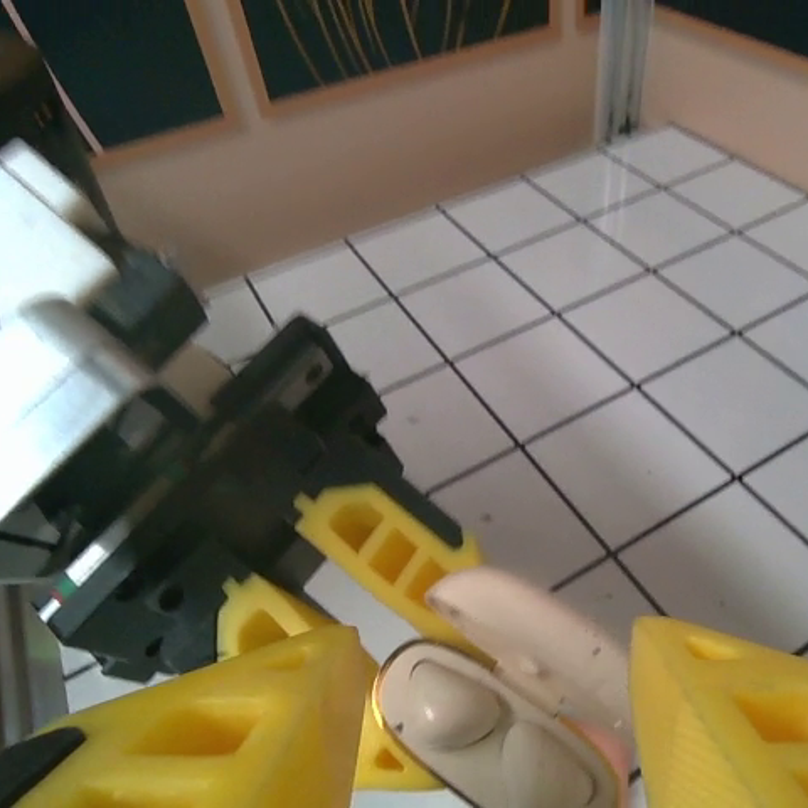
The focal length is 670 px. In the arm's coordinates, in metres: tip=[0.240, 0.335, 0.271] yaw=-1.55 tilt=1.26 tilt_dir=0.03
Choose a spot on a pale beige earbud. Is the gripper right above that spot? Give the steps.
Pale beige earbud: pixel (455, 711)
Going straight down, the gripper lands at: (503, 762)
Offset right in the picture ≈ -0.009 m
Offset up in the picture ≈ 0.008 m
Picture right, in the arm's axes = (cos(yaw), sin(yaw)) = (cos(-1.55), sin(-1.55)) = (0.021, -1.000)
Picture up, in the arm's axes = (-sin(yaw), cos(yaw)) = (1.000, 0.021)
Move = offset right · picture right + offset up · picture up = -0.009 · (0.021, -1.000) + 0.008 · (1.000, 0.021) = (0.008, 0.009) m
New position = tip + move = (0.240, 0.335) + (0.008, 0.009) = (0.248, 0.344) m
Distance to move = √(0.008² + 0.009²) = 0.012 m
Lined up (within 0.02 m)? 0.012 < 0.02, so yes
